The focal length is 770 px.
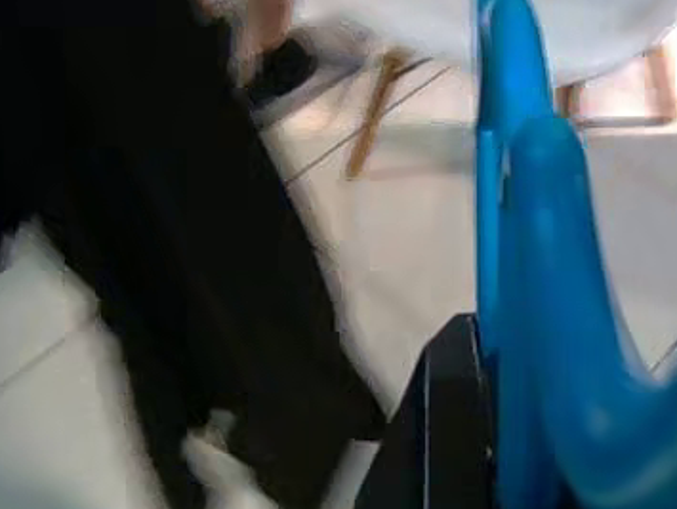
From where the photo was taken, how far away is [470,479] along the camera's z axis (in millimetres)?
70

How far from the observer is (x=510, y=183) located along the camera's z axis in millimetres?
74

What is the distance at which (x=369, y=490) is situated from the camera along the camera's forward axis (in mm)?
73

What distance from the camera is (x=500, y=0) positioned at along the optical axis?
0.11 m

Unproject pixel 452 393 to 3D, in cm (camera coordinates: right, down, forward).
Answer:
(1.2, 1.4, 7.8)

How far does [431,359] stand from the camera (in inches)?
3.34

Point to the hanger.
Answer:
(508, 166)

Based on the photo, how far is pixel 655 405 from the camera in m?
0.06

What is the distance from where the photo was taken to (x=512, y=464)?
7.0 centimetres

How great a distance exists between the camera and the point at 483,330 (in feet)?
0.30

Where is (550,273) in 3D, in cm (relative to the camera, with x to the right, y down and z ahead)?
(1.9, 0.2, 6.8)

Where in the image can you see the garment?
(107, 166)
